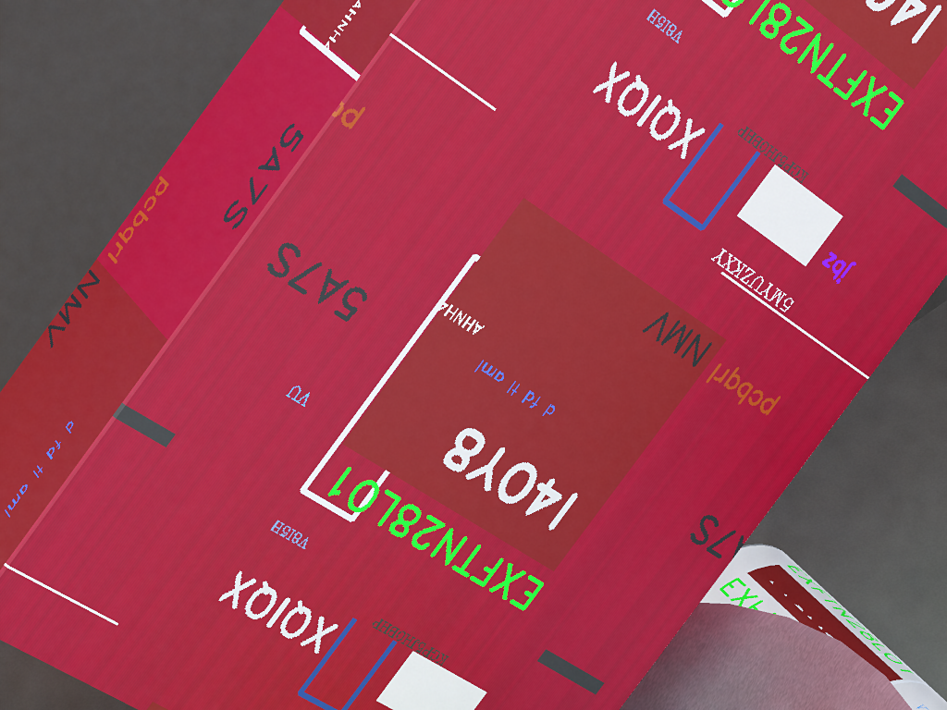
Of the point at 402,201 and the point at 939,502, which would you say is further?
the point at 939,502

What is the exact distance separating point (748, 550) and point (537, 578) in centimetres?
21.0

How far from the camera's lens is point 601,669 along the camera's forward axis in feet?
2.940

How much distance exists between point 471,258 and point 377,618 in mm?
107

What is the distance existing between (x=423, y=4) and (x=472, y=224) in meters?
0.064

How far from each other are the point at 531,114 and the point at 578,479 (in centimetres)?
11.3

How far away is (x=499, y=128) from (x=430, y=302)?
5.0 cm

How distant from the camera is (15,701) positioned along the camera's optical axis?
1032 millimetres

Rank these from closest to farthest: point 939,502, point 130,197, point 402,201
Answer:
point 402,201 → point 939,502 → point 130,197

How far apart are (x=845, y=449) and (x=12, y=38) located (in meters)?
0.465

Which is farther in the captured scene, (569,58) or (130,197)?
(130,197)

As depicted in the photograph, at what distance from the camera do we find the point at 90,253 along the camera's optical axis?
152.6cm

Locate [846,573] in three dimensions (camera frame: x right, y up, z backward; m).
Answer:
(0.136, -0.080, -1.140)

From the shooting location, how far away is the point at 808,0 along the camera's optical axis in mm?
832

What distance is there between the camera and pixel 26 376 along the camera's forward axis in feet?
2.732

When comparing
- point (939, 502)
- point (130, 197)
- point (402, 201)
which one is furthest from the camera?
point (130, 197)

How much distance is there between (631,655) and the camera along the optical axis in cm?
89.9

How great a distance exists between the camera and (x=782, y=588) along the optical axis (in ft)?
3.454

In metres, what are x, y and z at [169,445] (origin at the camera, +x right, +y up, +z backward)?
(-0.078, -0.023, -0.803)

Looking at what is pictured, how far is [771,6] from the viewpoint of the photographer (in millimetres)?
828

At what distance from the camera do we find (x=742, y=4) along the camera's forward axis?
0.824 metres

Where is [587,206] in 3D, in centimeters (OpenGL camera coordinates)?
(3.0, 3.9, -82.9)

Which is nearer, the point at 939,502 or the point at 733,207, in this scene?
the point at 733,207
